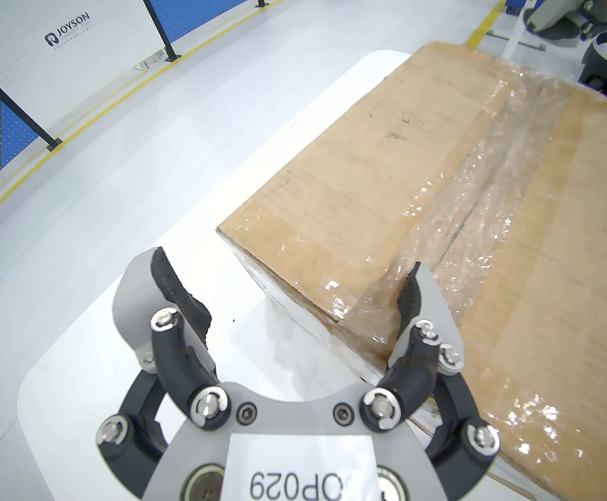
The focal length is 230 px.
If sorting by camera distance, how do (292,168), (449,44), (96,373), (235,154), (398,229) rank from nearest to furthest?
1. (398,229)
2. (292,168)
3. (449,44)
4. (96,373)
5. (235,154)

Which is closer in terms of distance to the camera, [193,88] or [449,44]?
[449,44]

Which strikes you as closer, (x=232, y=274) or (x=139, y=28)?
(x=232, y=274)

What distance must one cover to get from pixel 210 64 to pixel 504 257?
274.4 centimetres

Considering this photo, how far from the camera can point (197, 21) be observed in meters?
2.174

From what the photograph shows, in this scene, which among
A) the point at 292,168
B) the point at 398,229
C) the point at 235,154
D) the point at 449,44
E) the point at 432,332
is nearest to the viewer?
the point at 432,332

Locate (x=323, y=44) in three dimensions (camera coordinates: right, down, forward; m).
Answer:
(0.251, -1.845, 1.896)

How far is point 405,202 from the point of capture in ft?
0.426

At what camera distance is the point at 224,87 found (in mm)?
1780

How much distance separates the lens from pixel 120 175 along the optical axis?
1.463 meters

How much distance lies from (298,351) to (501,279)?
206mm

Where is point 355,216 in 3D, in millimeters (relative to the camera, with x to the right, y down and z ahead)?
(35, -22, 129)

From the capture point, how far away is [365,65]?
519 mm

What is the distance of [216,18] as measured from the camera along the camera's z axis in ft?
7.597

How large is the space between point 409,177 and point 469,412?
12.2cm

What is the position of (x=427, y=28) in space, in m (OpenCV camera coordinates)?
(1.191, -2.043, 1.860)

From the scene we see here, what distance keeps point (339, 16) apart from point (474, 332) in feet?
10.576

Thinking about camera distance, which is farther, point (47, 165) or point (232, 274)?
point (47, 165)

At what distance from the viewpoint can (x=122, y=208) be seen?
132.3cm

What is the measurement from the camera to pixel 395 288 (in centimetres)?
10.6

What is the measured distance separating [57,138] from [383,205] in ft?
9.434

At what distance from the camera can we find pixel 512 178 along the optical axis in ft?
0.416

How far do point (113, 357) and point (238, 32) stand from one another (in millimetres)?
3212
